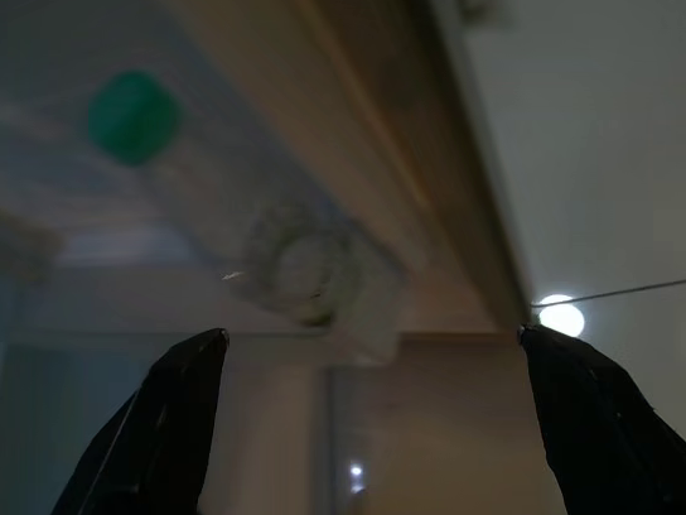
The camera is separated from the point at (163, 428) by 0.08 metres.
The photo places the point at (650, 508) at a depth of 0.07 metres.
In this image, the depth of the point at (600, 404) is roughly 0.08 metres.
Between the point at (592, 451) and the point at (579, 27), the one more in the foreground is the point at (592, 451).
